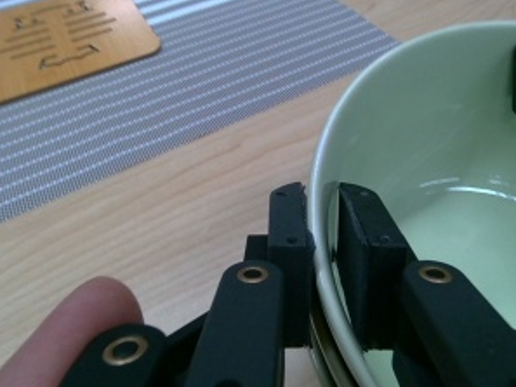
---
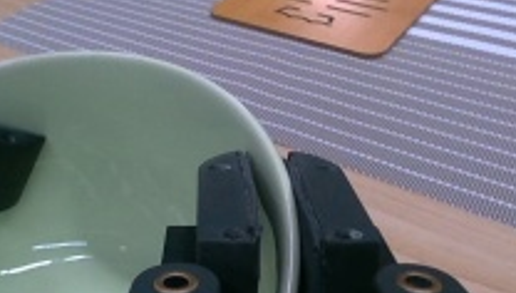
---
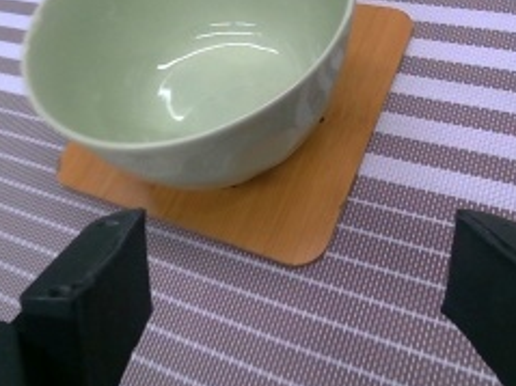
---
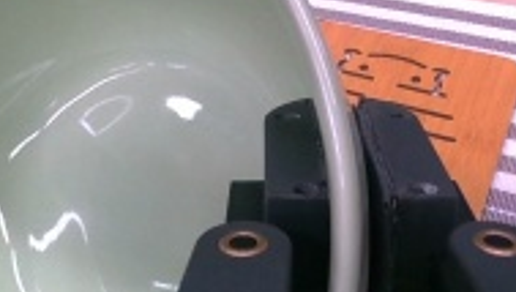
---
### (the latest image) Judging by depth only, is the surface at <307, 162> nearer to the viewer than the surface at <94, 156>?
yep

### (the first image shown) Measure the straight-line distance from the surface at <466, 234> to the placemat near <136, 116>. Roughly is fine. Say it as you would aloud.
nine inches

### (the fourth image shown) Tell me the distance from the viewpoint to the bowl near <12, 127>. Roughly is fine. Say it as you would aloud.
seven inches

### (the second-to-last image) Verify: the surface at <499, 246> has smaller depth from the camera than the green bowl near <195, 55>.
yep

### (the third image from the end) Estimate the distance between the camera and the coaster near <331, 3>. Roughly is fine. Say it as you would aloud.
sixteen inches

